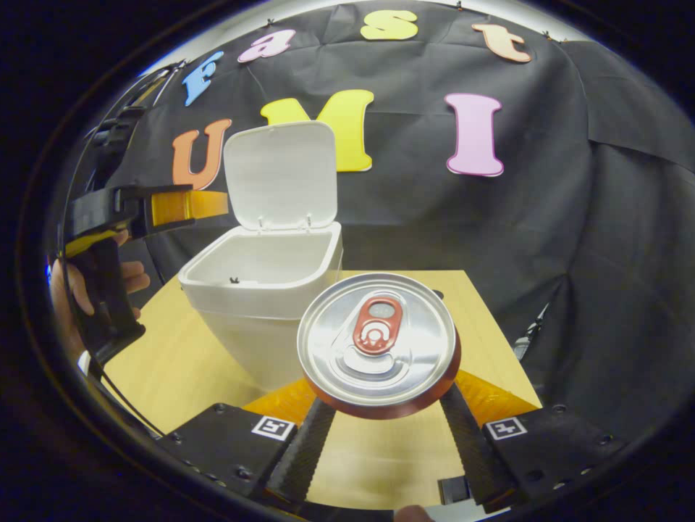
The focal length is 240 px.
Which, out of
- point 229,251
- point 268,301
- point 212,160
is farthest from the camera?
point 212,160

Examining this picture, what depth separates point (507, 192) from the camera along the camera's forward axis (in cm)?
53.7

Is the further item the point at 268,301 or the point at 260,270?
the point at 260,270

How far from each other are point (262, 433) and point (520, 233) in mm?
788

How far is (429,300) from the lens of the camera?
9.9cm

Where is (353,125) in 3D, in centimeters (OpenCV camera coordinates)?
(-0.1, -40.9, 53.9)

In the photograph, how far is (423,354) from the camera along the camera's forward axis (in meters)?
0.09

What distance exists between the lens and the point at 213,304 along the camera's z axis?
227 millimetres

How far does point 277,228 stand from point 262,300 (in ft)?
0.65

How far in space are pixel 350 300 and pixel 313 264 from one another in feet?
0.98

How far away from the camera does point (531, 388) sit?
0.881 feet

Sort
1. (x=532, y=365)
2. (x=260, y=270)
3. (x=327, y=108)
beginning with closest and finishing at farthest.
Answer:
(x=260, y=270) < (x=327, y=108) < (x=532, y=365)

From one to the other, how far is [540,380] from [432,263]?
0.92 metres

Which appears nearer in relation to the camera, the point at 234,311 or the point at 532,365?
the point at 234,311

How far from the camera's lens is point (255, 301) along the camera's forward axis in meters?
0.22

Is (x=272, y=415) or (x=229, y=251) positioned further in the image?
(x=229, y=251)

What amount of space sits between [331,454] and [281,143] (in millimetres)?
521

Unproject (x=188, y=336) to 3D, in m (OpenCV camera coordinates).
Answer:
(-0.432, 0.204, 0.488)

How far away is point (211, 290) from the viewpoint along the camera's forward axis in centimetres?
21.5

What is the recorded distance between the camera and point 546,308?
0.70 meters

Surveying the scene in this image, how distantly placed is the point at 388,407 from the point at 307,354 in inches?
1.64

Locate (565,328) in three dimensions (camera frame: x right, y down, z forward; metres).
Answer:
(0.837, 0.274, 0.590)

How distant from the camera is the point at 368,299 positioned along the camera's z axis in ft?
0.34
